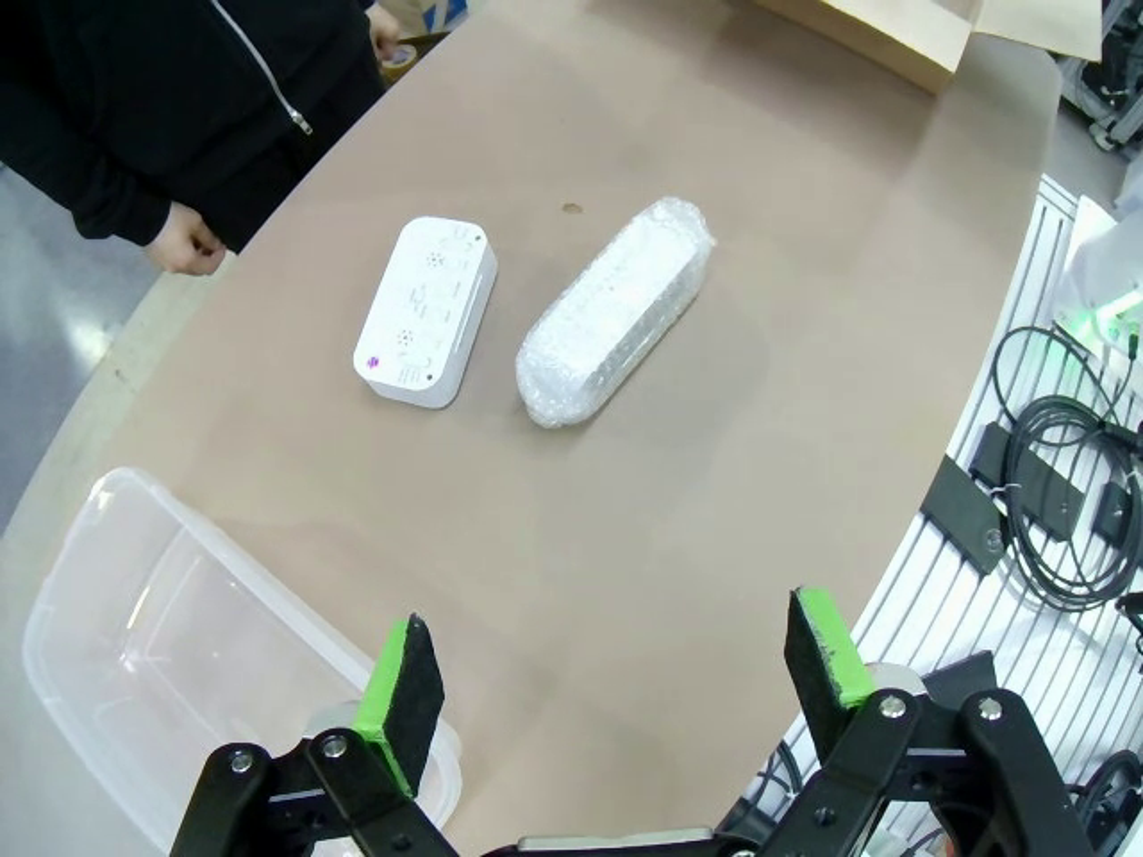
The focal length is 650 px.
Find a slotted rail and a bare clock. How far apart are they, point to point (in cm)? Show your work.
Slotted rail: at (1013, 645), depth ≈ 53.3 cm
Bare clock: at (425, 311), depth ≈ 44.5 cm
Offset across the image ≈ 63.8 cm
Depth offset = 53.3 - 44.5 = 8.8 cm
Distance = √(offset across the image² + depth offset²) = √(63.8² + 8.8²) = 64.4 cm
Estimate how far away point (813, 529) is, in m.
0.438
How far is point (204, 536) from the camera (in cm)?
36.4
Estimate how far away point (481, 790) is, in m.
0.409
